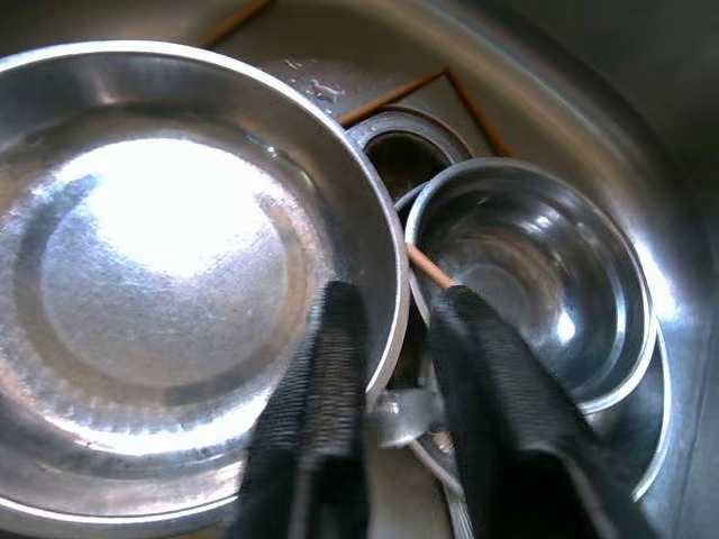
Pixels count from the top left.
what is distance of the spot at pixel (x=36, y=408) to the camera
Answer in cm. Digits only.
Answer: 16.3
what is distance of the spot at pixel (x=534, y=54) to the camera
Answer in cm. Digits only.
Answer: 33.1
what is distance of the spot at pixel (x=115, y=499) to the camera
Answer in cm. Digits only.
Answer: 14.4
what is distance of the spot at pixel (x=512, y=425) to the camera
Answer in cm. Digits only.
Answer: 6.0
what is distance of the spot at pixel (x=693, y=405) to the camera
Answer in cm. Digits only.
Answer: 25.9
